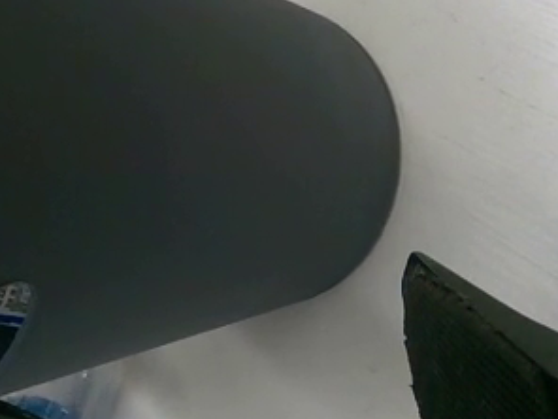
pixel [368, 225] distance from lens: 0.35 m
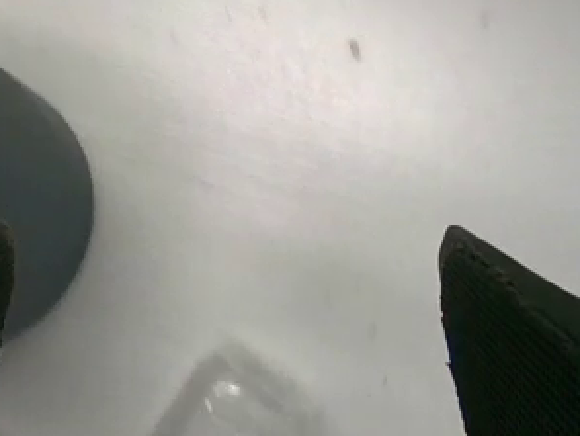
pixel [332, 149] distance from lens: 0.42 m
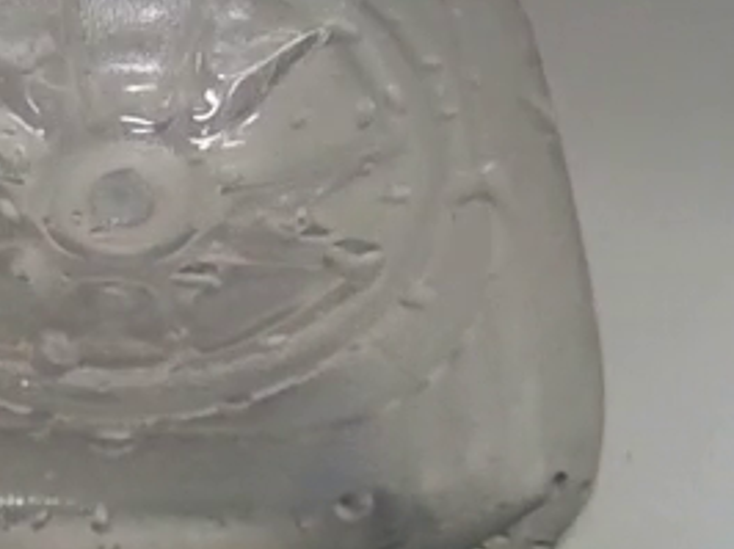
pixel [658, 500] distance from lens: 0.46 m
